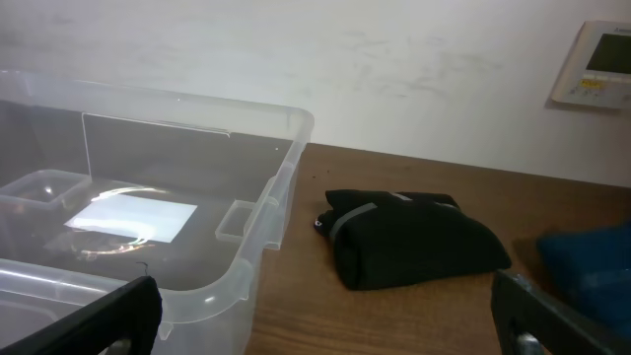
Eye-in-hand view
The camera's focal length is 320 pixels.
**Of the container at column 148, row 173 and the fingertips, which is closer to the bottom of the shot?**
the fingertips

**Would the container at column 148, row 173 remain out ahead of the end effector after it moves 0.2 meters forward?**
yep

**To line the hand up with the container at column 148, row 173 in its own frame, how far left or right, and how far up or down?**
left by 0.222 meters, down by 0.101 meters

